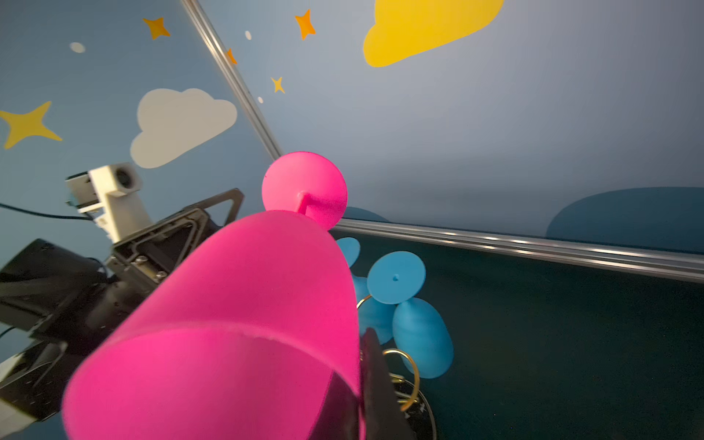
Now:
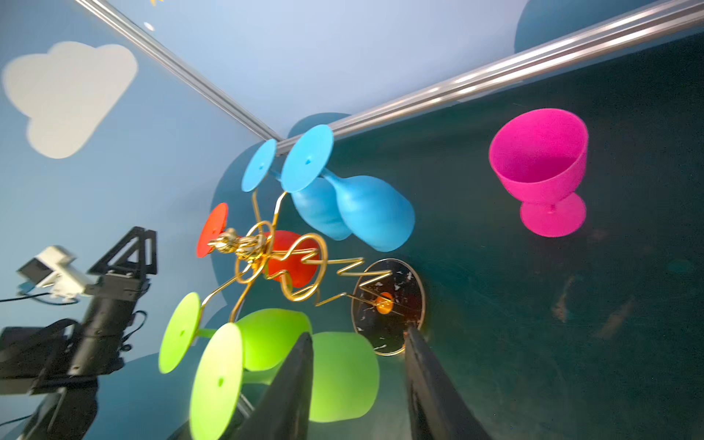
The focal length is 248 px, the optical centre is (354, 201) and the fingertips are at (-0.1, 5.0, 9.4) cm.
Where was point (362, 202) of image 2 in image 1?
[420, 326]
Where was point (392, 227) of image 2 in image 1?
[436, 358]
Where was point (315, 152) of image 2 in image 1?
[404, 274]
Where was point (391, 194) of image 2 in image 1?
[442, 328]
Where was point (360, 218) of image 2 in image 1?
[414, 339]
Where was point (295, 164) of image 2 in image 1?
[382, 275]
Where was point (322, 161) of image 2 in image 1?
[415, 289]
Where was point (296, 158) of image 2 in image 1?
[383, 269]
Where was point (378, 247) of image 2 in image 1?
[420, 372]
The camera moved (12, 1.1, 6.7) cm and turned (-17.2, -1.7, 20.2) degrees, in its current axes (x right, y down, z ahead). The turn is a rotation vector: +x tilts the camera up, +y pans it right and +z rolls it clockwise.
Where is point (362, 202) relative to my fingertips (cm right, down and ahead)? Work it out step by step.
Match in image 1: (420, 326)
Lens distortion: small
Without the rotation = (420, 326) rotated by (17.2, 1.7, -20.2) degrees = (446, 216)
Parallax in x = 446 - 362 = 84 px
Pixels from centre = 446 - 354 = 92 px
Depth = (focal length * move right - pixels from centre * move ahead) / parallax = (248 * 12 - 92 * 6.7) / 84 = (2976 - 616.4) / 84 = 2359.6 / 84 = 28.1 cm
Right of the camera = (x - centre x) * depth / focal length = (362 - 354) * 28.1 / 248 = 0.9 cm
Down from the camera = (y - centre y) * depth / focal length = (202 - 201) * 28.1 / 248 = 0.1 cm
Offset = (right, down, depth) - fingertips = (0.9, 0.1, 28.1) - (-0.1, 5.0, 9.4) = (1.0, -4.9, 18.7) cm
Would closing now pinch that exact spot? no
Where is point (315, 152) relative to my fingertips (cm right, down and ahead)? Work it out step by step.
Match in image 1: (404, 274)
Lens distortion: small
Without the rotation = (404, 274) rotated by (17.2, 1.7, -20.2) degrees = (419, 177)
Parallax in x = 419 - 315 = 104 px
Pixels from centre = 419 - 354 = 65 px
Depth = (focal length * move right - pixels from centre * move ahead) / parallax = (248 * 12 - 65 * 6.7) / 104 = (2976 - 435.5) / 104 = 2540.5 / 104 = 24.4 cm
Right of the camera ≈ -3.8 cm
Down from the camera ≈ -4.5 cm
Offset = (right, down, depth) - fingertips = (-3.8, -4.5, 24.4) - (-0.1, 5.0, 9.4) = (-3.7, -9.5, 15.0) cm
Would closing now pinch that exact spot? no
